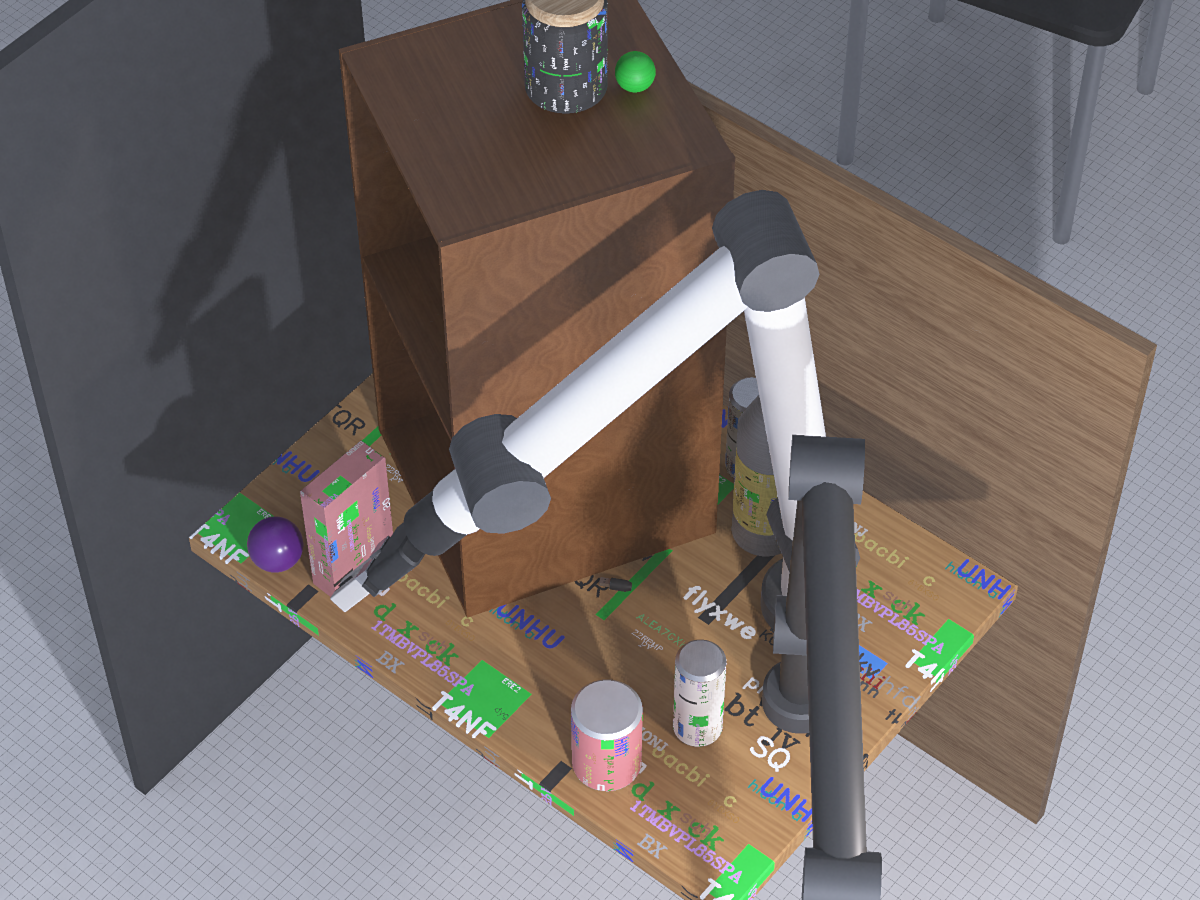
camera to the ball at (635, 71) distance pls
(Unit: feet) ~8.8 ft
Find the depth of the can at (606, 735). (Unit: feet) ~9.4 ft
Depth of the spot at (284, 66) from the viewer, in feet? ~10.4 ft
